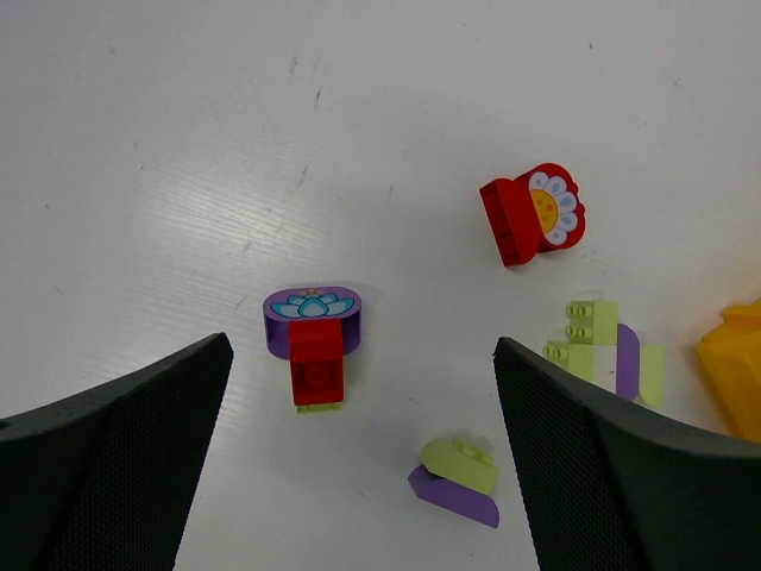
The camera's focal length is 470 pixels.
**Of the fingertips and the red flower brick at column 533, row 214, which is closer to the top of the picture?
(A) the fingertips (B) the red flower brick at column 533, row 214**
(B) the red flower brick at column 533, row 214

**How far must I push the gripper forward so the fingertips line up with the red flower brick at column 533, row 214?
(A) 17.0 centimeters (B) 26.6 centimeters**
(A) 17.0 centimeters

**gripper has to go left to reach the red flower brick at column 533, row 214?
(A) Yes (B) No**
(B) No

